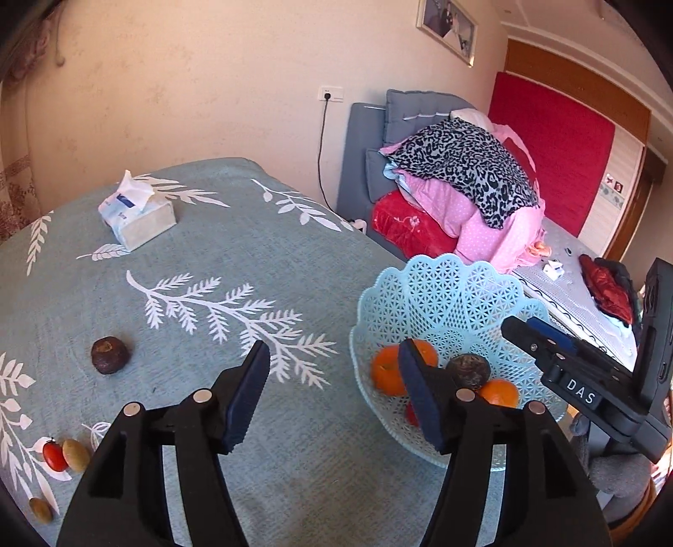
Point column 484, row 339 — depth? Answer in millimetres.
246 millimetres or so.
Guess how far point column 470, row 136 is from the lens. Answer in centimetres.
It's roughly 121.3 centimetres from the lens.
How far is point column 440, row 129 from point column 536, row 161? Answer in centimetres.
About 216.2 centimetres, straight-line.
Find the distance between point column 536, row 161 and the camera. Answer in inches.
I'd estimate 89.0 inches.
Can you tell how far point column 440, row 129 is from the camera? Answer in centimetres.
It's about 133.3 centimetres away.
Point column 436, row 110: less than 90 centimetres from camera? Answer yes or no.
no
